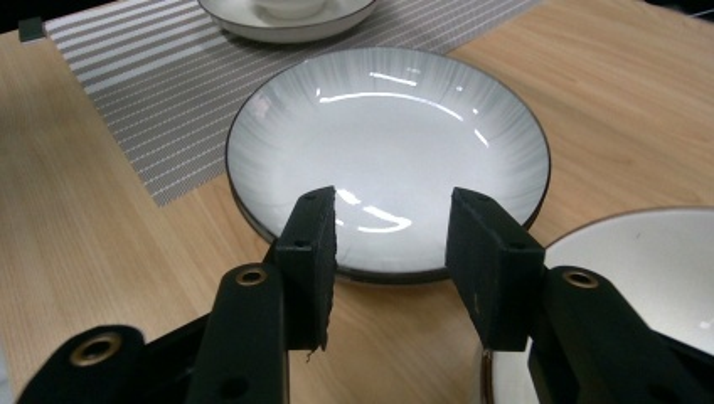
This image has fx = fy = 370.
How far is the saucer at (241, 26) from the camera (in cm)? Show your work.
Real span ~ 12.7 cm
Edges: (214, 21), (361, 21)
Apparent span = 361 - 214 = 147 px
Depth = focal length * real span / apparent span = 370 * 12.7 / 147 = 32.0 cm
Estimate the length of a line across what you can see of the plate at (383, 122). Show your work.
Real span ~ 16.9 cm
Edges: (228, 154), (547, 175)
Apparent span = sqrt((547 - 228)**2 + (175 - 154)**2) = 320 px
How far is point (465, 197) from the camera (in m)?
0.09
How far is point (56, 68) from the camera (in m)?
0.32
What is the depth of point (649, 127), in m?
0.27
